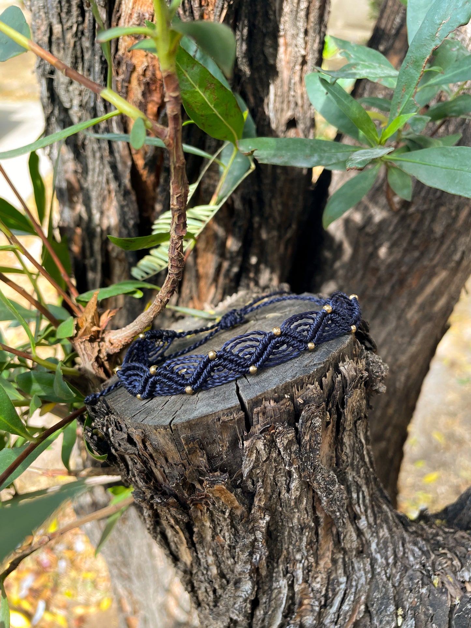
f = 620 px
Prompt: How far does the macrame bracelet @ column 233, row 352 sit from the broad green leaf @ column 296, row 151? Measure in cm.
Response: Just about 7.3 cm.

Prompt: Compute the depth of the macrame bracelet @ column 233, row 352 in camera coordinates. Measure in cm.
Response: Its depth is about 21.1 cm.

Prompt: How far is the surface at column 303, row 426 from me, looking through this camera? Measure in cm.
Response: Close to 20.0 cm.

Prompt: Guess how far the broad green leaf @ column 296, row 151 is from the lens. Measure in cm.
Response: Somewhere near 21.6 cm.

Prompt: please estimate depth for the surface at column 127, row 219
Measure in cm.
Response: 28.8 cm or so.

Prompt: Camera-to-surface at column 274, row 393 range? Measure in cm.
Response: The depth is 19.6 cm.

Prompt: How far is the surface at column 257, row 390 from where the picture was taken? Measure in cm.
Response: Depth: 19.7 cm.

